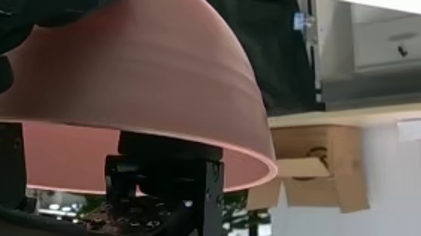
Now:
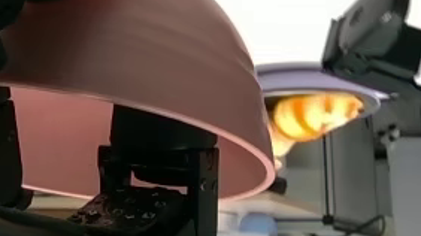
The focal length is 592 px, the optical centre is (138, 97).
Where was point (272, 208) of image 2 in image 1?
out of view
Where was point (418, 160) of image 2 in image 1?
out of view
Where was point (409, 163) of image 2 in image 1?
out of view
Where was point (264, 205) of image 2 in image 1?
out of view
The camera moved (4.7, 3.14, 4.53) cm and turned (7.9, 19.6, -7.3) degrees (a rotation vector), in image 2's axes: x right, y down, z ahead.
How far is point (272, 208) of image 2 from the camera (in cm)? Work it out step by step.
Match in image 1: out of view, so can't triangulate
Depth by eye ≈ 170.1 cm
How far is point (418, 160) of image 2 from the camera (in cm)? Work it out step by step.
Match in image 1: out of view, so can't triangulate
Depth by eye ≈ 211.1 cm
